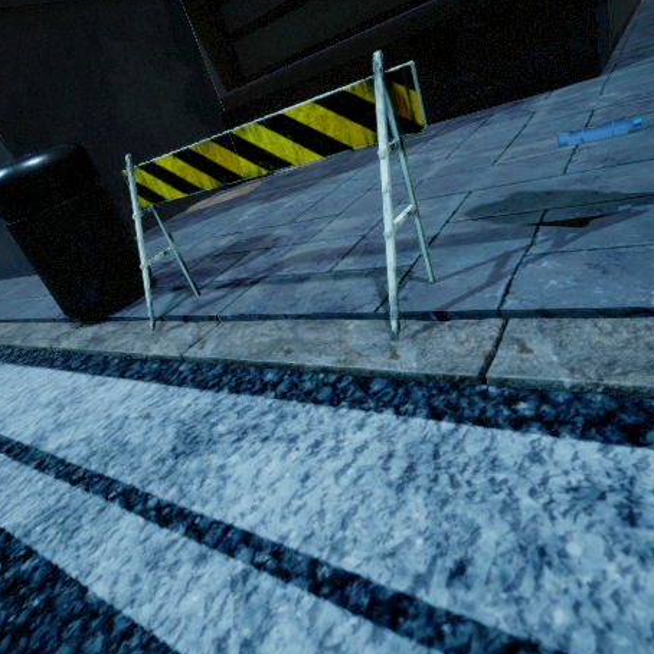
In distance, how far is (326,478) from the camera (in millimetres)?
1087

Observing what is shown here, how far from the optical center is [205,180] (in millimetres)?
1944

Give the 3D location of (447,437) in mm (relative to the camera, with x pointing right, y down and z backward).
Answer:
(288, 268, -1125)

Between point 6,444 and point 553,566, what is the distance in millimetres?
1947

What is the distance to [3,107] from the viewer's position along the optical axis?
389 centimetres

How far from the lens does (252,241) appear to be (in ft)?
10.1

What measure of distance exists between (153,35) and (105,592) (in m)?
5.79

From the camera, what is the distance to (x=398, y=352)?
55.8 inches

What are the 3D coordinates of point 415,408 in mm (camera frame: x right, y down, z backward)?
(235, 220, -1250)

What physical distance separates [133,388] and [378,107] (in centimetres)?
144

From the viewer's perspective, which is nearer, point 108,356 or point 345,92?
point 345,92

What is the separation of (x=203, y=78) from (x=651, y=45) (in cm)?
466

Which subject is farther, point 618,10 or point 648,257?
point 618,10

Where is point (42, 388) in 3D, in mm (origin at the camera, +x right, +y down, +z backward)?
(-1410, 304, -2204)

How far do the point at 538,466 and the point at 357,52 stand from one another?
4893 mm

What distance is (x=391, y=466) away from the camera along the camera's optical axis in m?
1.07

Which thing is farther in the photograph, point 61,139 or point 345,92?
point 61,139

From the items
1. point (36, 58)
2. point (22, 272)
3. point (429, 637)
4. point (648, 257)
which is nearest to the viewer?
point (429, 637)

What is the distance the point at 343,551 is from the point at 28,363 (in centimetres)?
255

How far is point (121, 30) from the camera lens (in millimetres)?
4787

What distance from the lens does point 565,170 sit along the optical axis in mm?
2247

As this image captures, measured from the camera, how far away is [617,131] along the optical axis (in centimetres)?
250

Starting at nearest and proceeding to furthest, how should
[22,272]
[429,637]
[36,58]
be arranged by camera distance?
[429,637]
[36,58]
[22,272]
